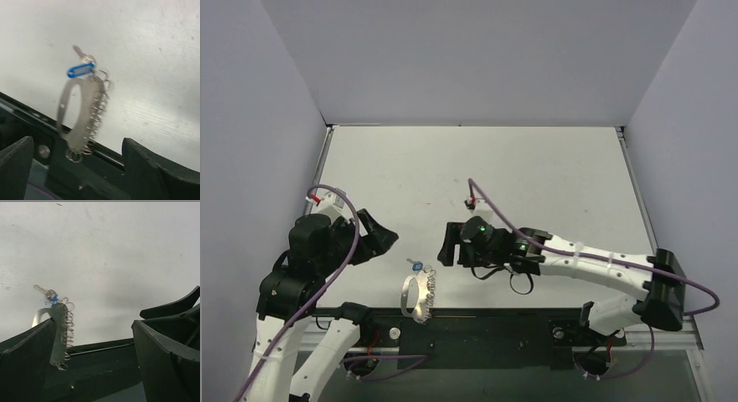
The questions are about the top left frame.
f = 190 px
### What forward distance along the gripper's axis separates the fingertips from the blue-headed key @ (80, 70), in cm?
19.0 cm

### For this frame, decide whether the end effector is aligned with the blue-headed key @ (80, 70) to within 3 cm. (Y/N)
N

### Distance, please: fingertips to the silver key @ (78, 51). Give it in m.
0.229 m

